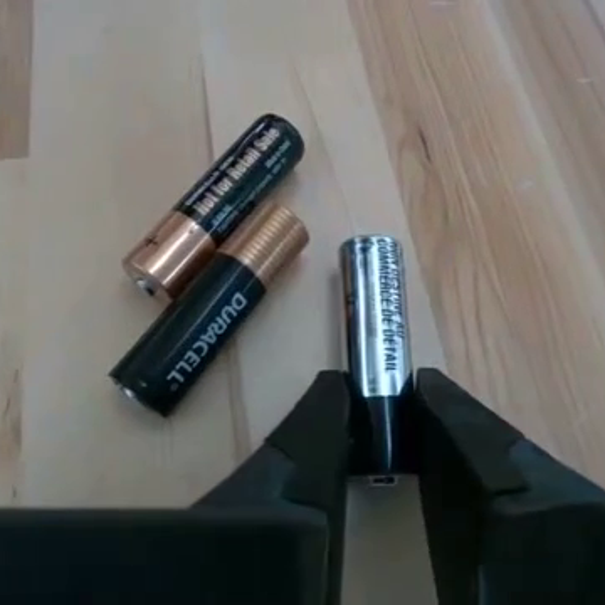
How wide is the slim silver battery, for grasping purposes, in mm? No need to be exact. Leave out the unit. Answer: 12
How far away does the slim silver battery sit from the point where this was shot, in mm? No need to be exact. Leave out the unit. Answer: 107
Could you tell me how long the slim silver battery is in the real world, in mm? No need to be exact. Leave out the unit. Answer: 46
